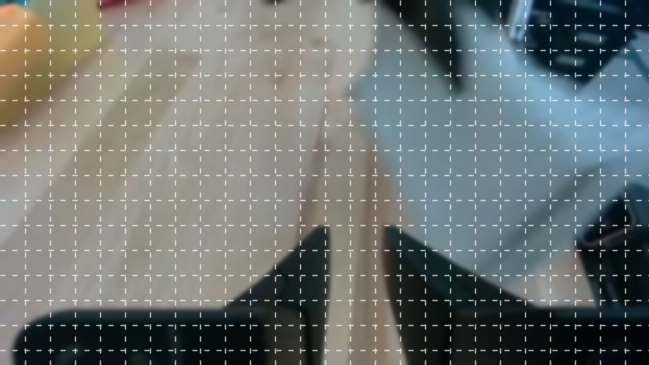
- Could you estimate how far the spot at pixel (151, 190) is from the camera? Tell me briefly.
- Looks like 25.1cm.
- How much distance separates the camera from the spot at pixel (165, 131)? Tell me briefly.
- I'd say 28.6cm.
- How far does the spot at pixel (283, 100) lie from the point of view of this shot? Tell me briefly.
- Maybe 32.7cm.
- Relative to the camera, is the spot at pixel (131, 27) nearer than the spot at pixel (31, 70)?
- no
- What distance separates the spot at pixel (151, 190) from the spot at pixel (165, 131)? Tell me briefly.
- Just about 6.2cm.
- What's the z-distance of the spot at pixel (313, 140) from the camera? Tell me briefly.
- I'd estimate 30.2cm.
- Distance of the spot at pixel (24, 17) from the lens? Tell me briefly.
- The camera is 25.5cm from the spot at pixel (24, 17).
